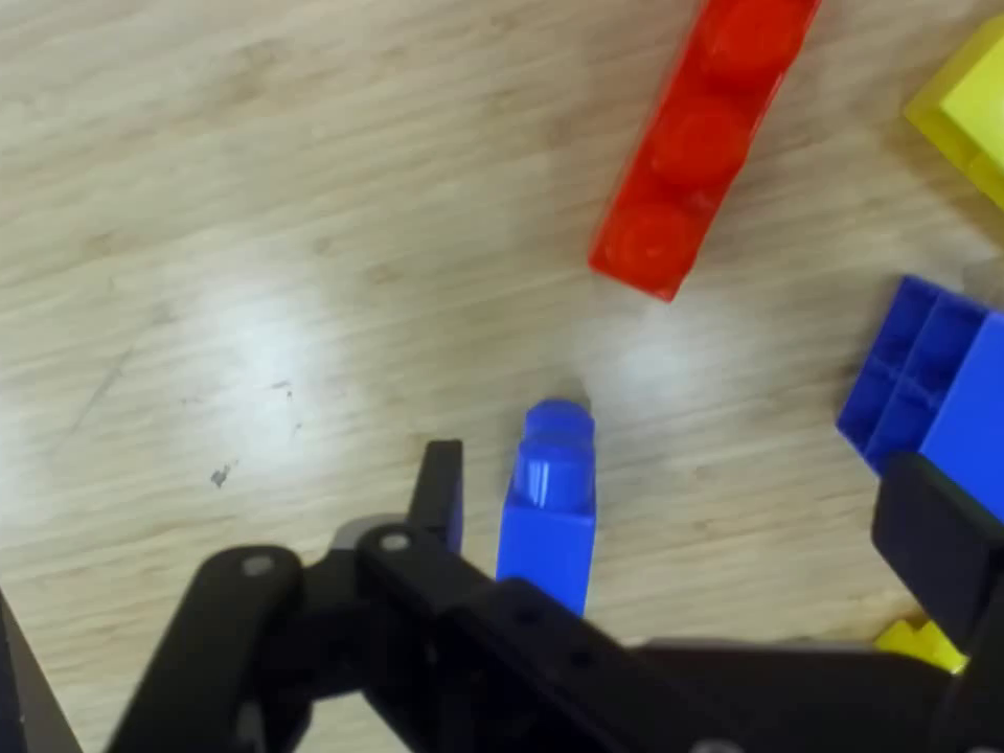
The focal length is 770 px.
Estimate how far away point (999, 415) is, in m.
0.231
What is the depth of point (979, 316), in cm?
23.3
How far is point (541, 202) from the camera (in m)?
0.283
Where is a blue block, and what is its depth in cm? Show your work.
Position in the image: (548, 548)
Endpoints: (505, 499), (596, 510)
Apparent span = √((596 − 505)² + (510 − 499)²) = 92 px
Actual span ≈ 2.9 cm
Depth = focal length × actual span ÷ apparent span = 770 × 2.9 ÷ 92 = 24.3 cm
